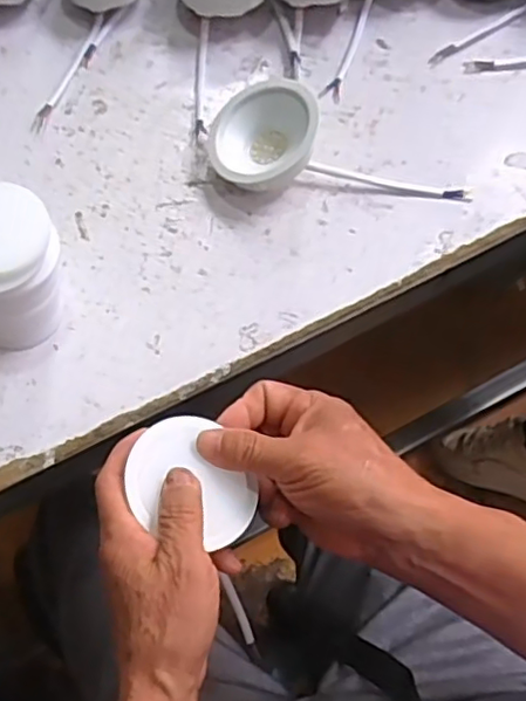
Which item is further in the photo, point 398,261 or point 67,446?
point 398,261

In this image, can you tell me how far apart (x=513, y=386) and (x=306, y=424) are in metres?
0.974

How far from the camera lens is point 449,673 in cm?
46.4

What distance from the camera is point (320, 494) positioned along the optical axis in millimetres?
338

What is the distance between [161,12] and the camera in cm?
58.3

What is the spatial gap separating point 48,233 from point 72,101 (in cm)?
18.4

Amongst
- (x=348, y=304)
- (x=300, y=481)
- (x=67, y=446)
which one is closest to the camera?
(x=300, y=481)

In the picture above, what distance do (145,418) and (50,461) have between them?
6.3 cm

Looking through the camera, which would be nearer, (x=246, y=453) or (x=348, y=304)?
(x=246, y=453)

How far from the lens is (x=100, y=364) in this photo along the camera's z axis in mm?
415

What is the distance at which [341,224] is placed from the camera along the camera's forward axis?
497 mm

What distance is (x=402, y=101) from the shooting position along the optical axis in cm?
56.4

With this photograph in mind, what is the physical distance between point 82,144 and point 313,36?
0.197 metres

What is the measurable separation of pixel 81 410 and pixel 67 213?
148 mm

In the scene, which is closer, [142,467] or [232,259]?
[142,467]

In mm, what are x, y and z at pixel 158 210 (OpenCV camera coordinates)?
(-74, -91, 482)

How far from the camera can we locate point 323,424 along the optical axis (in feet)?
1.198

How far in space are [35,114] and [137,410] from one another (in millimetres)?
249

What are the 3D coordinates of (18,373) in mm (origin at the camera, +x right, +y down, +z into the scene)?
(-150, 15, 403)

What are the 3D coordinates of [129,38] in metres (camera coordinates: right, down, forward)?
(-0.106, -0.230, 0.561)

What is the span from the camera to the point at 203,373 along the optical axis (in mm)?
421

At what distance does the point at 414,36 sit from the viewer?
0.598m

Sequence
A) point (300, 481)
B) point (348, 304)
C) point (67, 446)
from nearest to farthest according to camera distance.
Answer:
1. point (300, 481)
2. point (67, 446)
3. point (348, 304)
